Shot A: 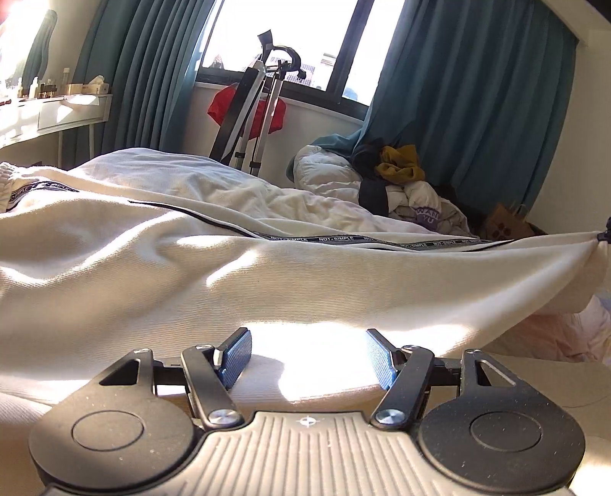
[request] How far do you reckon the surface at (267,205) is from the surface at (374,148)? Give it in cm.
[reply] About 92.3 centimetres.
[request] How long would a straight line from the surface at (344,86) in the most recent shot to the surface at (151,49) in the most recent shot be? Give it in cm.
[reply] About 112.0 centimetres.
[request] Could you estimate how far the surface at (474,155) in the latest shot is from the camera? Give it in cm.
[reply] About 139.4 centimetres.
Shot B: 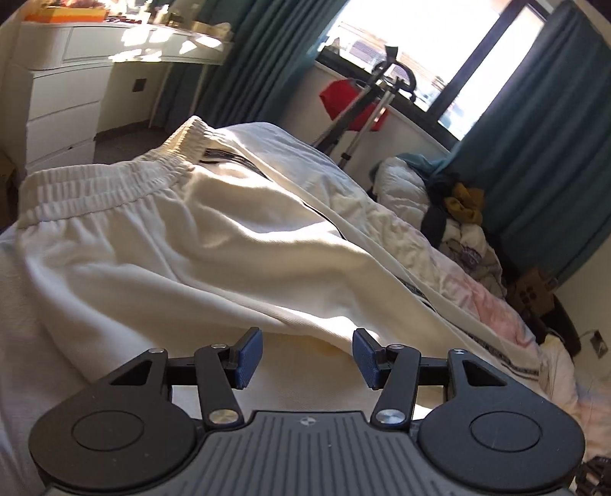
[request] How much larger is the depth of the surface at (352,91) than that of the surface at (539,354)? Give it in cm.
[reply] About 57.7 centimetres.
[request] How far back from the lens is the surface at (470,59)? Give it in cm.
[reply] About 116.7 centimetres.
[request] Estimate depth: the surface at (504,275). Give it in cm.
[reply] About 155.3 centimetres.
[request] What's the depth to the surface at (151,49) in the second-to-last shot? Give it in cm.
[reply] About 101.3 centimetres.
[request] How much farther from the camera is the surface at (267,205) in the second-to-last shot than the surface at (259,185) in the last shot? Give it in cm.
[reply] 8.2 centimetres.
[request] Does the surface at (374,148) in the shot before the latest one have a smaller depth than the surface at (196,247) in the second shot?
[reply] No.
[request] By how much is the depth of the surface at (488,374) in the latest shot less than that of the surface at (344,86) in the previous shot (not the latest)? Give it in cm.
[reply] 130.8 centimetres.
